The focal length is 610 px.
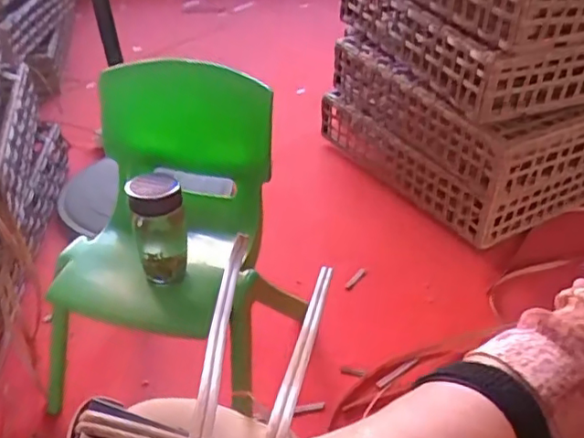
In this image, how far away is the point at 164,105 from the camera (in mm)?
1036

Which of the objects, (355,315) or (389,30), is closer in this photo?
(355,315)

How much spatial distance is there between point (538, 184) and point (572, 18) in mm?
376

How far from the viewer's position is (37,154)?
1520 millimetres

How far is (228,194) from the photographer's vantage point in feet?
3.79

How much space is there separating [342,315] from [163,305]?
57.0 cm

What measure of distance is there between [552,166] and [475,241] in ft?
0.83

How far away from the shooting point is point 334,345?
4.417 ft

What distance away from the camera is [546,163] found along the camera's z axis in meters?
1.43

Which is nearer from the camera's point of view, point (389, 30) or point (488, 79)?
point (488, 79)

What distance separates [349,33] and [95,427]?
2021 mm

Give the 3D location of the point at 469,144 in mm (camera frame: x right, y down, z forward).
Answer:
(427, -180, 1480)

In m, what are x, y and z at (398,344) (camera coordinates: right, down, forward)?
(0.240, 0.284, 1.374)

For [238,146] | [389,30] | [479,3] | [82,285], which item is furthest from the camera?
[389,30]

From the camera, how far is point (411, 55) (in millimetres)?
1783

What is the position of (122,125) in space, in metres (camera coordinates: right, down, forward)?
(-0.299, -0.164, 1.066)

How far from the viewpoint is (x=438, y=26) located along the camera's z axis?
1.78 meters

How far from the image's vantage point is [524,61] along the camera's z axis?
4.492 feet

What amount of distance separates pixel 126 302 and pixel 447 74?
3.544 feet

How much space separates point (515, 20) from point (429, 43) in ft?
1.26

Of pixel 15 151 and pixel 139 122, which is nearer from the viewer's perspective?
pixel 139 122

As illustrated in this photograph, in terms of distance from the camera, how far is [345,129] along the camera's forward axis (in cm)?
199.5

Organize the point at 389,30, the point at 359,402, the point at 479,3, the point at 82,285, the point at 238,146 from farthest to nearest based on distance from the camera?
the point at 389,30 → the point at 479,3 → the point at 359,402 → the point at 238,146 → the point at 82,285
